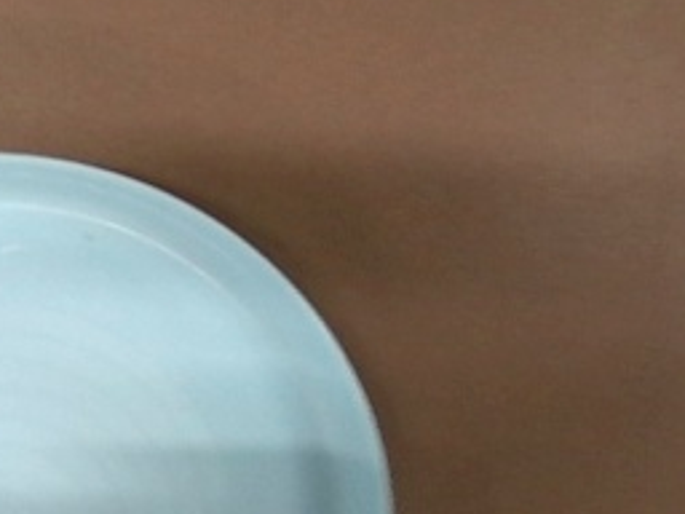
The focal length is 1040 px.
Calculate the distance from the point at (453, 488) to the point at (105, 426). [m]
Answer: approx. 0.091 m
How far into the scene is the point at (437, 338), counting from the camera? [m]
Answer: approx. 0.266 m
Distance from the point at (373, 384) to the point at (335, 410)? [m]
Answer: approx. 0.019 m
I want to know how far the point at (437, 338) is from the point at (266, 145). [m]
Answer: approx. 0.065 m
Estimate how far from the lens the point at (335, 410) is. [m]
Answer: approx. 0.247 m
What's the camera's distance to the point at (266, 145)? [m]
Answer: approx. 0.252 m
What is the distance between the camera and the point at (105, 426)? [m]
Answer: approx. 0.243 m
Taking 0.41 m as the threshold, is the point at (453, 488) beyond it from the camera? (yes/no)
Answer: no
